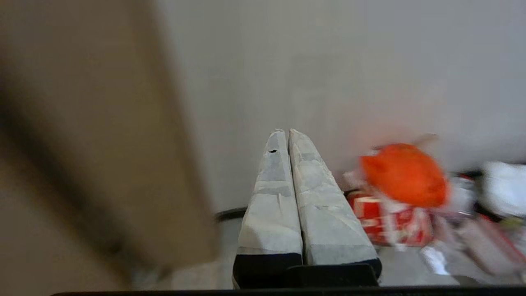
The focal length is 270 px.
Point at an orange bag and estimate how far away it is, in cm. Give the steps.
Pixel: (402, 171)
Opposite edges: (360, 160), (446, 184)
Size in the image = √((446 - 360)² + (184 - 160)²) = 89 px
Physical size ≈ 23.0 cm
Depth = focal length · physical size / size in the image = 270 · 23.0 / 89 = 69.8 cm
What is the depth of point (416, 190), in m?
0.676
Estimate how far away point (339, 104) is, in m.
0.705
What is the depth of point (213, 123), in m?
0.677
